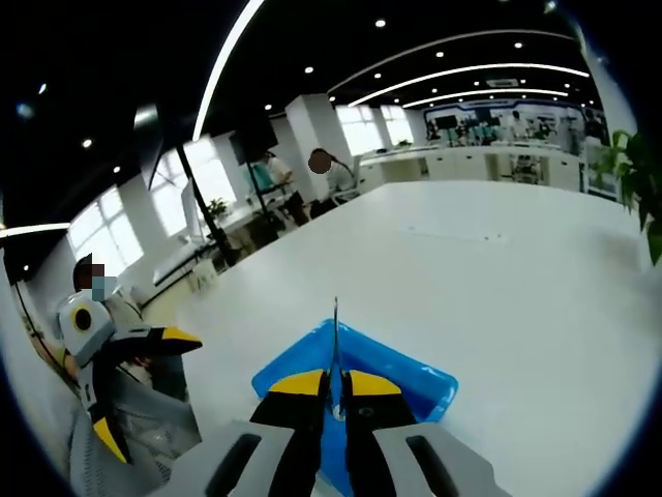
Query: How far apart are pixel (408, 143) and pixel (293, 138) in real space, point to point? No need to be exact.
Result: ~2.8 m
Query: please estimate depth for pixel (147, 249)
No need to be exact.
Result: ~2.8 m
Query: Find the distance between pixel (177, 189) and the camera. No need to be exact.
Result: ~3.0 m
